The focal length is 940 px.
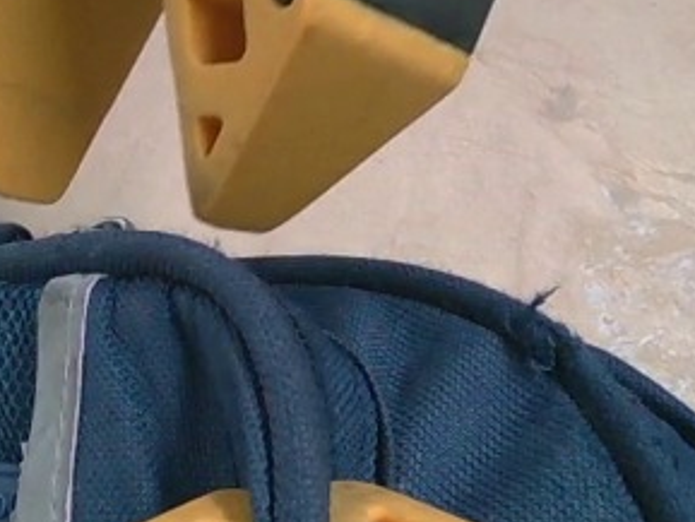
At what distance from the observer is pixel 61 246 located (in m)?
0.124

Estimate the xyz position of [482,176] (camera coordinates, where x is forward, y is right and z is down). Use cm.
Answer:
(36.6, 5.2, -3.3)

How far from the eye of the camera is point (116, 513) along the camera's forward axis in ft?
0.346

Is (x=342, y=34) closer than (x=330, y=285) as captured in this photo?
Yes

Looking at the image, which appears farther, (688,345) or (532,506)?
(688,345)

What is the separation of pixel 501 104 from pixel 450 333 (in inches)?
11.04

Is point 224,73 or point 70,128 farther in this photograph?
point 70,128

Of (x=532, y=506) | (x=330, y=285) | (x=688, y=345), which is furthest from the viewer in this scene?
(x=688, y=345)

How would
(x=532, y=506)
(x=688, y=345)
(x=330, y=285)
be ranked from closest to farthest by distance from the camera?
1. (x=532, y=506)
2. (x=330, y=285)
3. (x=688, y=345)

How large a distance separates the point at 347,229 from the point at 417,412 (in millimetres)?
238

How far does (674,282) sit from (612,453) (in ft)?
0.744

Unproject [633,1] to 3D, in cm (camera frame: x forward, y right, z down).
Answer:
(43.6, 13.3, -12.1)

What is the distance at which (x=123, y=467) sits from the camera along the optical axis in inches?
4.24

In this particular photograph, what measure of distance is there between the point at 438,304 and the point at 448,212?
0.733ft

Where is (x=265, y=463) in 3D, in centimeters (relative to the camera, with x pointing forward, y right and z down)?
(8.3, -0.7, 1.8)

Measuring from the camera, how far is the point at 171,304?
113 millimetres

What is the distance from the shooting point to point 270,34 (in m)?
0.110

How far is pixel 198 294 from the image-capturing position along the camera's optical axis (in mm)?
107

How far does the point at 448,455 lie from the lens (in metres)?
0.112

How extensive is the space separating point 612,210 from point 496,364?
0.795 feet

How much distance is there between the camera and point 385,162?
14.74 inches

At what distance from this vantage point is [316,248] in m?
0.350
